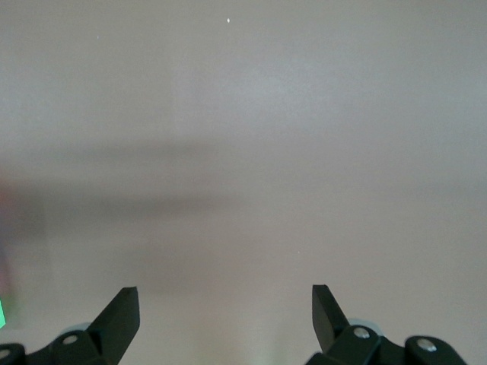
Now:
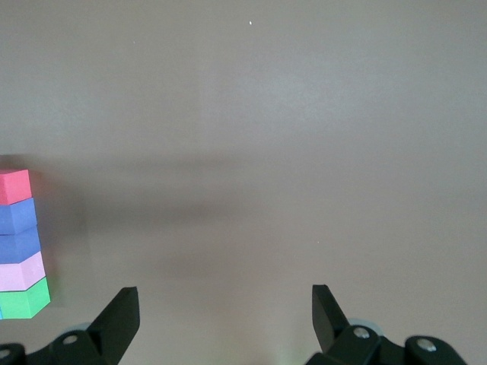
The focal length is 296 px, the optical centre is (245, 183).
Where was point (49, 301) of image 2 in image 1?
[4, 323]
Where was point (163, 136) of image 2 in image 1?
[133, 141]
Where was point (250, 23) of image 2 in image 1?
[228, 20]
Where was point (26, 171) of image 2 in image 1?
out of view
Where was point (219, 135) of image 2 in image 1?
[194, 141]
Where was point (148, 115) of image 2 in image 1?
[115, 119]
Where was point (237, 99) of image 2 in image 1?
[213, 102]
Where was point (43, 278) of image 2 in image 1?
out of view
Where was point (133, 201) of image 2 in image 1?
[100, 211]
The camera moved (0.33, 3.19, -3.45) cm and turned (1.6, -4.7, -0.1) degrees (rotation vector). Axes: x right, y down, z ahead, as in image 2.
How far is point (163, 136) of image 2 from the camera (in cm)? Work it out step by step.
Same point in image 1: (133, 141)
Lens distortion: small
With the camera's turn undone = (133, 141) rotated by (-1.6, 4.7, 0.1) degrees = (160, 150)
Parallax in y = 150 − 136 = 14 px
Pixels from centre = 150 − 183 = -33 px
Depth = (focal length × move down − pixels from centre × move ahead) / parallax = (296 × 3.19 − (-33) × (-3.45)) / 14 = (944.24 − 113.85) / 14 = 830.39 / 14 = 59.3 cm
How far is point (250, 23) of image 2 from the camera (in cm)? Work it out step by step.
Same point in image 1: (228, 20)
Lens distortion: small
With the camera's turn undone = (228, 20) rotated by (-1.6, 4.7, 0.1) degrees = (253, 31)
Parallax in y = 31 − 23 = 8 px, too small to triangulate
Estimated depth ≈ 54.1 cm
